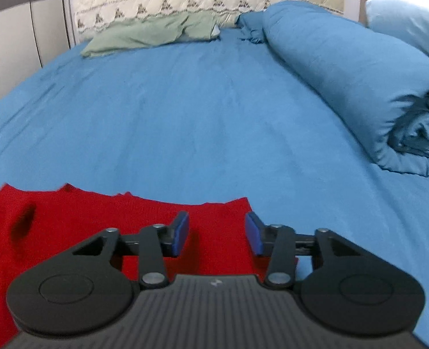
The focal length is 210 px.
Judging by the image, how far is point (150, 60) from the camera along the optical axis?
23.60 inches

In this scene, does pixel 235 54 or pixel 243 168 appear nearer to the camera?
pixel 243 168

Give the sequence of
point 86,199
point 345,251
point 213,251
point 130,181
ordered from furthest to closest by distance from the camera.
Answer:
point 130,181, point 86,199, point 213,251, point 345,251

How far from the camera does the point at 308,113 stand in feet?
1.029

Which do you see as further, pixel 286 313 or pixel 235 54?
pixel 235 54

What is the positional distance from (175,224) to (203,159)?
0.471 ft

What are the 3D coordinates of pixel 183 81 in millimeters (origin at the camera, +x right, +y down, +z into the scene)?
(-67, -204, 436)

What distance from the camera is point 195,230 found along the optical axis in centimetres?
15.4

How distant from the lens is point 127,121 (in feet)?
1.028

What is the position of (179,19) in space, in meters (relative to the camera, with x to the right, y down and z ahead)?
(-0.158, -0.687, 0.760)

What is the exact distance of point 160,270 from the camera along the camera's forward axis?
0.063m

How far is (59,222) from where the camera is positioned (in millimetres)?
152

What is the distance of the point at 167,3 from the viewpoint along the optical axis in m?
0.871

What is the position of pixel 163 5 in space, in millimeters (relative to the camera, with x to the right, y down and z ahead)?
(-283, -922, 879)

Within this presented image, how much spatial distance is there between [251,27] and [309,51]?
627mm

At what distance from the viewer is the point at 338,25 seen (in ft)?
0.984

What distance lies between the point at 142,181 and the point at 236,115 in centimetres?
17.8

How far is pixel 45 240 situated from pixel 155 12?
4.030 ft

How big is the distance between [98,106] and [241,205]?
0.352 metres

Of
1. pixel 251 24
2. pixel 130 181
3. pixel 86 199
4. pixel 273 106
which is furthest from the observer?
pixel 251 24

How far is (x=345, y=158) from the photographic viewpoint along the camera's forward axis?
233mm

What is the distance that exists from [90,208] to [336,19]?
555mm
